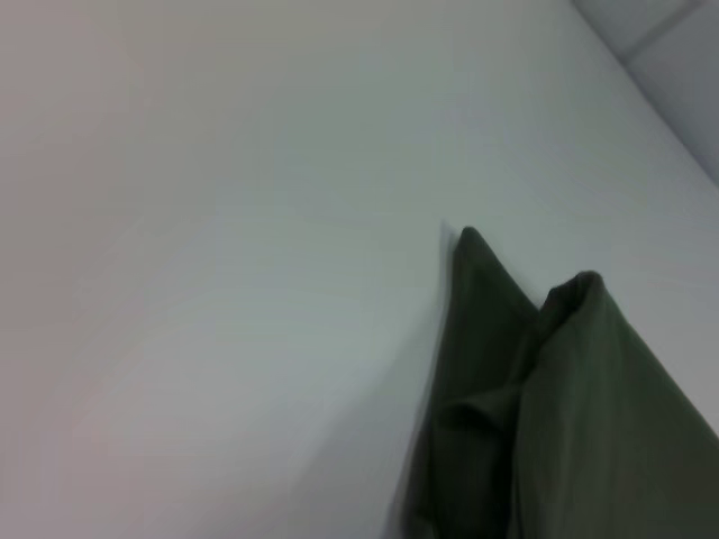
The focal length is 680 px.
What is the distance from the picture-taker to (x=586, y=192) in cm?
54.6

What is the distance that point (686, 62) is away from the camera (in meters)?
0.892

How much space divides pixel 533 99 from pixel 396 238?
1.021ft

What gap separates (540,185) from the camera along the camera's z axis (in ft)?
1.584

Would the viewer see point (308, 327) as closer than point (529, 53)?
Yes

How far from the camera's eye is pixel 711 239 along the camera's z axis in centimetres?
75.8

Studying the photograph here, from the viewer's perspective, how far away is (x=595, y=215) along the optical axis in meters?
0.532

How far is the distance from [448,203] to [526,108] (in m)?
0.211

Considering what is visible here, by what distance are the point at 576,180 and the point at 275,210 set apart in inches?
12.95

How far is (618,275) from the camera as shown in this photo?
1.612 feet

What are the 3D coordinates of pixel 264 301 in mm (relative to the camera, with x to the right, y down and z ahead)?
(-35, 11, 274)

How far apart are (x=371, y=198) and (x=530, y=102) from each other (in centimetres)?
29.4

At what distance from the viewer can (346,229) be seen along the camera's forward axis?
0.312m

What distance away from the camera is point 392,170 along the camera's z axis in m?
0.363

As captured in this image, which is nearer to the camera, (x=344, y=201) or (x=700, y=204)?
(x=344, y=201)

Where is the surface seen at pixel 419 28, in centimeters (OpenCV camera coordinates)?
(4.8, -17.5, 48.9)

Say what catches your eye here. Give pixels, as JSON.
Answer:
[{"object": "shirt", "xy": [573, 416]}]

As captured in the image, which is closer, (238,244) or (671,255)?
(238,244)
